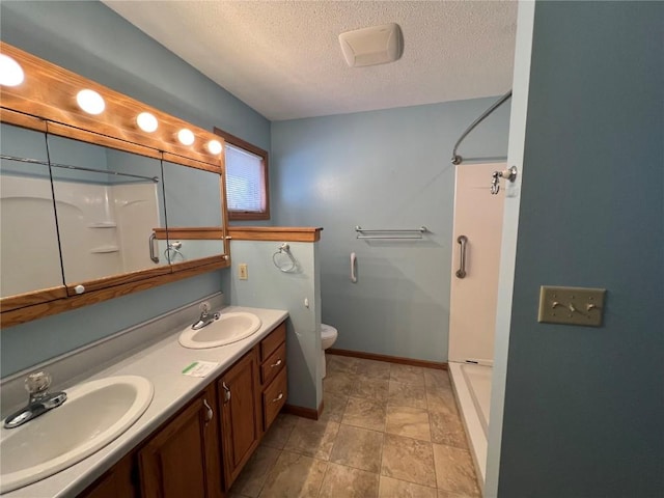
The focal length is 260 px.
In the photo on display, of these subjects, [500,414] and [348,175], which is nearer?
[500,414]

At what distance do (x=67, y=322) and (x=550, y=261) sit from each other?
6.16 feet

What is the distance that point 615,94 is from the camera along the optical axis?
0.73 metres

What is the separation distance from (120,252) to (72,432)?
0.74m

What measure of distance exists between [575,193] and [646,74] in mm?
351

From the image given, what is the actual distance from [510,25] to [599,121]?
1170mm

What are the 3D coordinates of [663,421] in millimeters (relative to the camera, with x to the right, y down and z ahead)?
(1051, 548, 814)

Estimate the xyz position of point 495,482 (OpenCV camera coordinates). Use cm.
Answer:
(65, 93, 102)

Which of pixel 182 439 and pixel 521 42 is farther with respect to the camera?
pixel 182 439

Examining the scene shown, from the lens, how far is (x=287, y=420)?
1.97 m

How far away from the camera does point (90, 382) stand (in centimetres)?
107

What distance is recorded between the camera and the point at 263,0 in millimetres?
1282

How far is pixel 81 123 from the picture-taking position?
111 centimetres

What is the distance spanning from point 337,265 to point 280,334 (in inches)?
47.2

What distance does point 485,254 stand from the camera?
2.45 metres

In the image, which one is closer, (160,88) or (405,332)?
(160,88)

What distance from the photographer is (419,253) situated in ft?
8.54

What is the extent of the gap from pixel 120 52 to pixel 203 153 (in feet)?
2.01

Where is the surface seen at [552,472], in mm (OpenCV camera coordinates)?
(781, 792, 910)

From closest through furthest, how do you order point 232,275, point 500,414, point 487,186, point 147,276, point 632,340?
point 632,340
point 500,414
point 147,276
point 232,275
point 487,186

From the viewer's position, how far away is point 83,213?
1141mm

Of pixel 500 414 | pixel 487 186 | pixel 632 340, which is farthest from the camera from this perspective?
pixel 487 186

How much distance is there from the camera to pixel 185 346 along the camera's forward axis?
1374 millimetres
